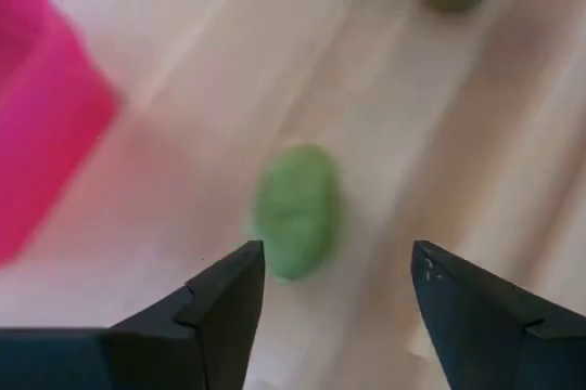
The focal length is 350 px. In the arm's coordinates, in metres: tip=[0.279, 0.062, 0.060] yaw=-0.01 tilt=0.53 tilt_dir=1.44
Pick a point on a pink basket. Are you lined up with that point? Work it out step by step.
Pink basket: pixel (39, 101)
Where the gripper would land: (326, 259)
Error right in the picture ≈ -0.111 m
Error up in the picture ≈ 0.059 m
Picture right, in the arm's axes = (cos(yaw), sin(yaw)) = (cos(-0.01), sin(-0.01)) = (1.000, -0.010)
Picture up, in the arm's axes = (-sin(yaw), cos(yaw)) = (0.010, 1.000)
Move = error right × picture right + error up × picture up = -0.111 × (1.000, -0.010) + 0.059 × (0.010, 1.000) = (-0.110, 0.060) m
Target = tip + move = (0.279, 0.062) + (-0.110, 0.060) = (0.169, 0.122) m
Distance to move = √((-0.110)² + 0.060²) = 0.125 m
Lined up (within 0.02 m)? 0.125 ≥ 0.02, so no
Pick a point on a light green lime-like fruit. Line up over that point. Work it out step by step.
Light green lime-like fruit: pixel (297, 207)
Where the gripper would land: (326, 259)
Error right in the picture ≈ -0.013 m
Error up in the picture ≈ 0.021 m
Picture right, in the arm's axes = (cos(yaw), sin(yaw)) = (cos(-0.01), sin(-0.01)) = (1.000, -0.010)
Picture up, in the arm's axes = (-sin(yaw), cos(yaw)) = (0.010, 1.000)
Move = error right × picture right + error up × picture up = -0.013 × (1.000, -0.010) + 0.021 × (0.010, 1.000) = (-0.013, 0.021) m
Target = tip + move = (0.279, 0.062) + (-0.013, 0.021) = (0.266, 0.083) m
Distance to move = √((-0.013)² + 0.021²) = 0.025 m
Lined up before moving (within 0.02 m)? 0.025 ≥ 0.02, so no
